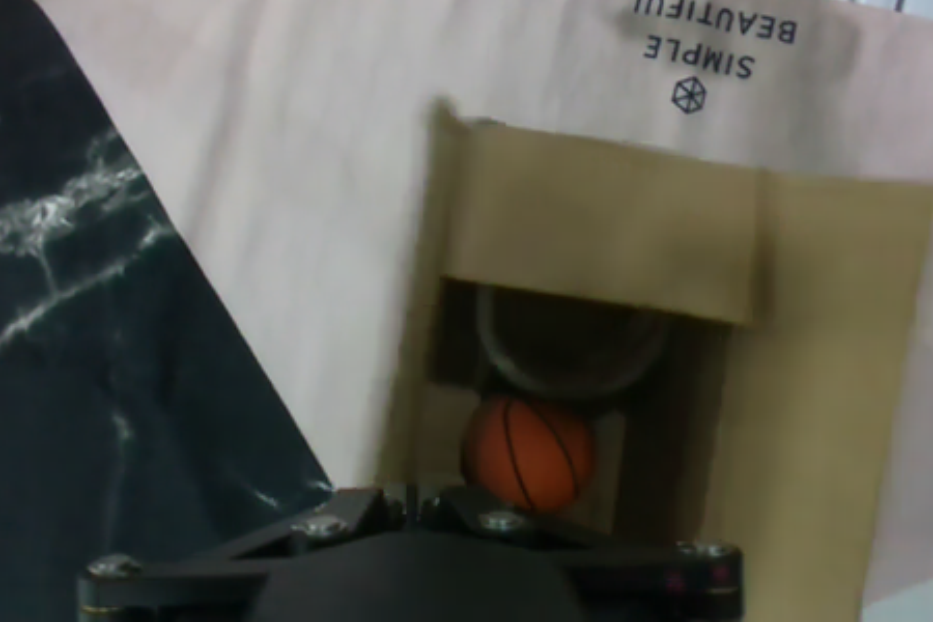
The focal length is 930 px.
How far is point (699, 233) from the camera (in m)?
0.316
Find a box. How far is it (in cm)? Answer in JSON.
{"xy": [776, 258], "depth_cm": 31.6}
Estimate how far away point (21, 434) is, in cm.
47.1
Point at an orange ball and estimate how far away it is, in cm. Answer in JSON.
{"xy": [527, 438], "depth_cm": 40.5}
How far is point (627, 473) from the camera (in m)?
0.446
